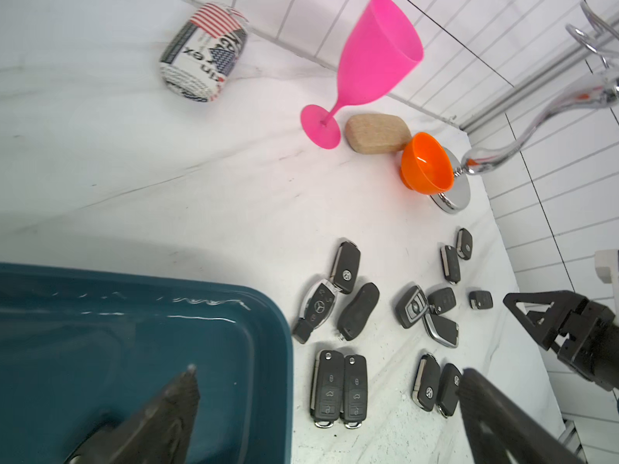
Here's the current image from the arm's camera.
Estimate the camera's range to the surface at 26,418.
approximately 178 mm
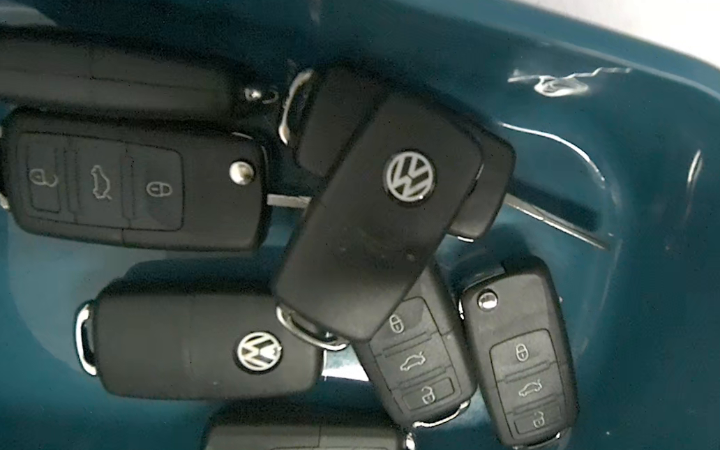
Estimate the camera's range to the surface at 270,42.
approximately 131 mm
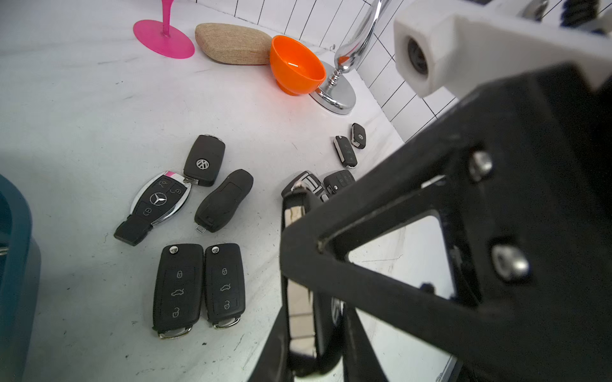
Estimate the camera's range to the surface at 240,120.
approximately 322 mm
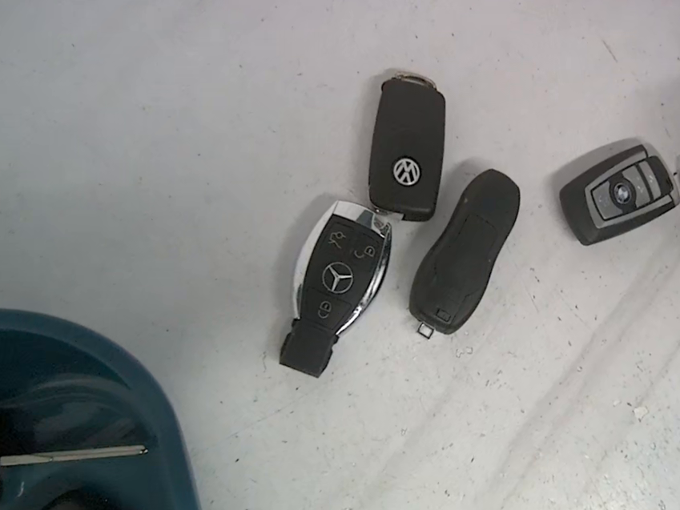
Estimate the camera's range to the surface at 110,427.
approximately 235 mm
